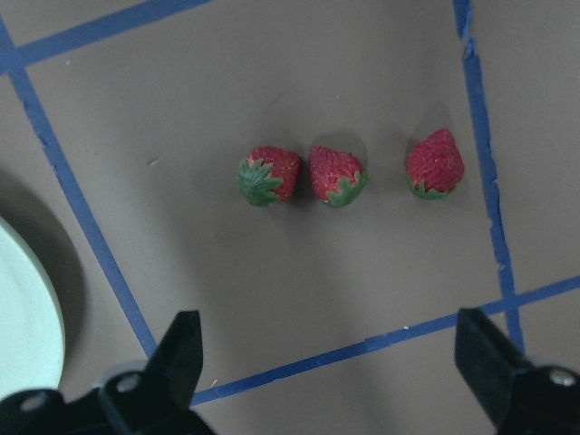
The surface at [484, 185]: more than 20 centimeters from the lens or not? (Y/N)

Y

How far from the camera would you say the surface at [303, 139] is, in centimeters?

I'd say 24.3 centimeters.

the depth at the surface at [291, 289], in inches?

Maybe 10.7 inches.

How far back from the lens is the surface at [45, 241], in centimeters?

About 25.0 centimeters.

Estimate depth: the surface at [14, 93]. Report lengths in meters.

Close to 0.226 meters.

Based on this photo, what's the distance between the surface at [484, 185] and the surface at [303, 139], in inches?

About 4.5 inches apart.

